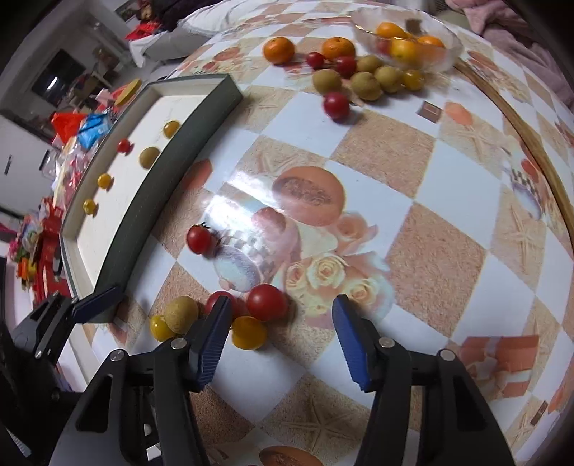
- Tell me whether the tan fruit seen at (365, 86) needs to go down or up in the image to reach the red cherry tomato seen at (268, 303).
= down
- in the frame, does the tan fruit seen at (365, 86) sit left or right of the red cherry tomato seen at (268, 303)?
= right
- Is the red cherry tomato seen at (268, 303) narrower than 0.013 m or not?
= Nope
